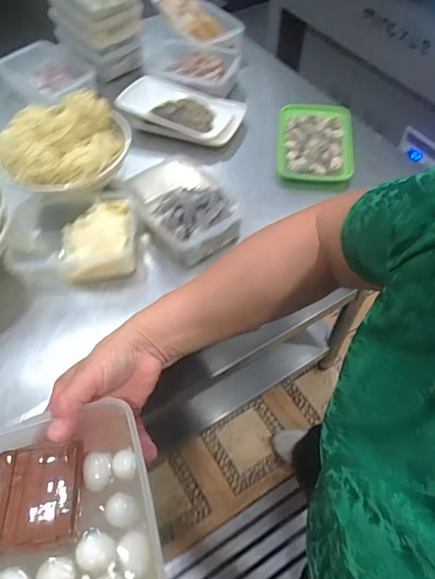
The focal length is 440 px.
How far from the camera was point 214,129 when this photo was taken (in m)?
0.837

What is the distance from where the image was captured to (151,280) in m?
0.671

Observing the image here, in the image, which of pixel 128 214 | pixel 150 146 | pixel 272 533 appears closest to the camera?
pixel 128 214

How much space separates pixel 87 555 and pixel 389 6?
164.3 cm

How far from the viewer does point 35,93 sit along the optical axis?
2.953 ft

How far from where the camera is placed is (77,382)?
0.356 meters

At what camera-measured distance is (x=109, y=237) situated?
24.77 inches

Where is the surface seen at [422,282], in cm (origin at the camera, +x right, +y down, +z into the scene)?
(11.9, -0.4, 25.7)

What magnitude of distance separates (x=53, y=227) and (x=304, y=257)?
0.479 m

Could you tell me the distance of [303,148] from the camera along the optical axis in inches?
31.72

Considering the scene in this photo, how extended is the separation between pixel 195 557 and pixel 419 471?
1.067m

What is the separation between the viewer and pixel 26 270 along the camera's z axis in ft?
2.032

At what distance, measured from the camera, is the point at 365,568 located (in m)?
0.247

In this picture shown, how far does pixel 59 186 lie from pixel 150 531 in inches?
19.73

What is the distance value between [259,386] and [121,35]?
0.883 m

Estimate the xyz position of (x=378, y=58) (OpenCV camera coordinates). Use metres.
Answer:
(0.534, -0.766, 1.466)

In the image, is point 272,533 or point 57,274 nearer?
point 57,274

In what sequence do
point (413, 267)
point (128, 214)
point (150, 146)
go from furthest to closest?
point (150, 146) → point (128, 214) → point (413, 267)

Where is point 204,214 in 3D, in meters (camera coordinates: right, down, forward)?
(-0.020, -0.112, 0.657)

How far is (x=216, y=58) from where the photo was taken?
91.6cm

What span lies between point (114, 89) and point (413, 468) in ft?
3.110

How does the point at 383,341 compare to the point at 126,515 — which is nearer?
the point at 383,341
